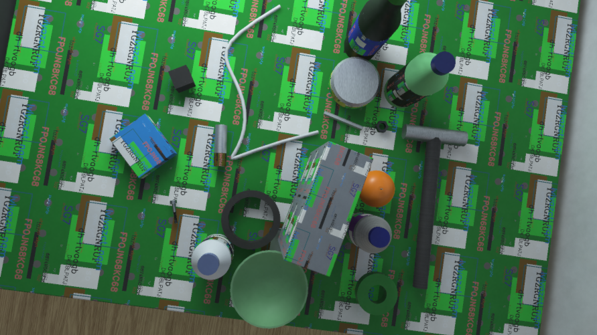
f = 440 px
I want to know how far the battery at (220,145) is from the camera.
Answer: 0.737 metres
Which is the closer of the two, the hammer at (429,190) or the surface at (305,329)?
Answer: the hammer at (429,190)
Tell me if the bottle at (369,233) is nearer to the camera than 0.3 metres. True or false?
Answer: false
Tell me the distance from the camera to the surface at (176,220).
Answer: 0.740 metres
